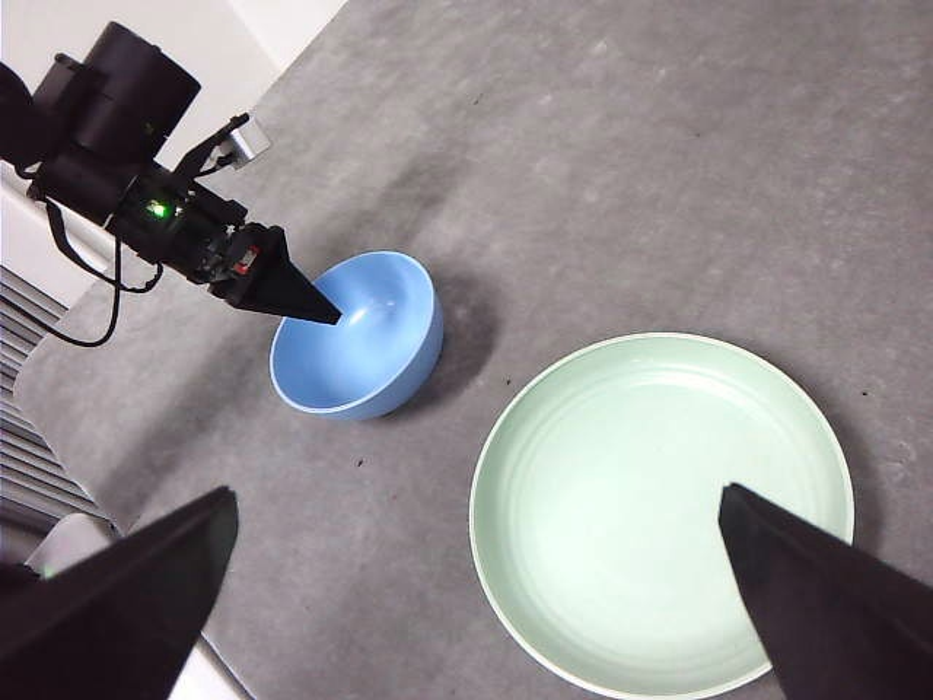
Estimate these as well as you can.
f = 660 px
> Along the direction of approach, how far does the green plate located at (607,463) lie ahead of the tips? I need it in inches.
9.3 inches
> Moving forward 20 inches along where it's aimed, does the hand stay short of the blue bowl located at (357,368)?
no
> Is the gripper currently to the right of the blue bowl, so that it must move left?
yes
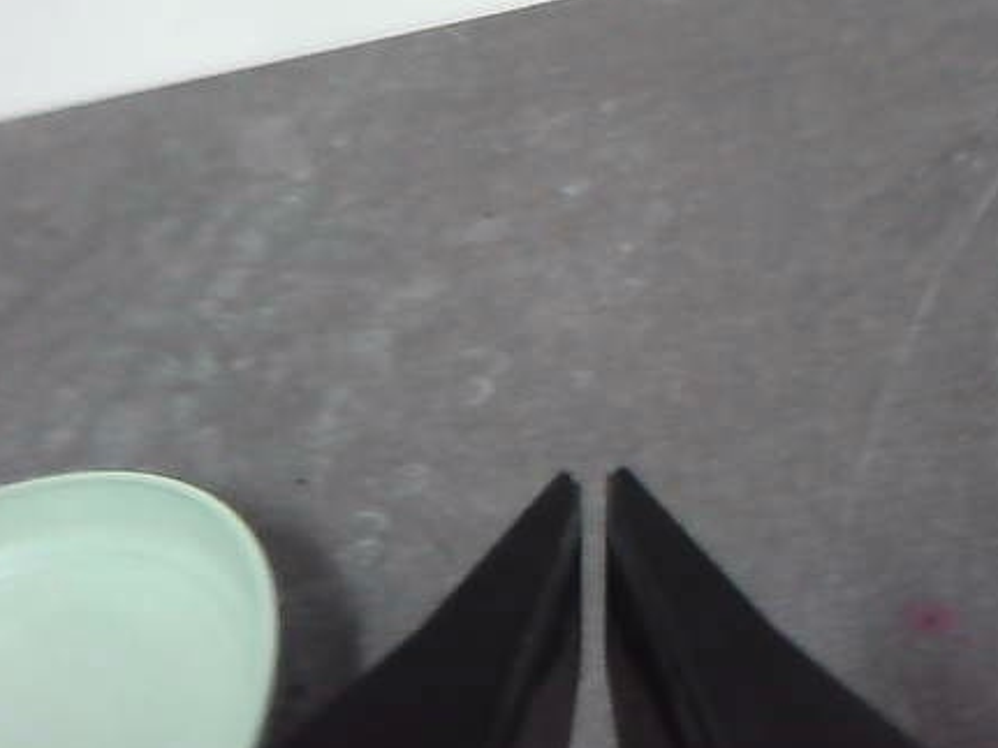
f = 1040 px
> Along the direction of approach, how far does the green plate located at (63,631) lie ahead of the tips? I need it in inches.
5.6 inches
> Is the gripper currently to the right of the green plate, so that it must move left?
yes
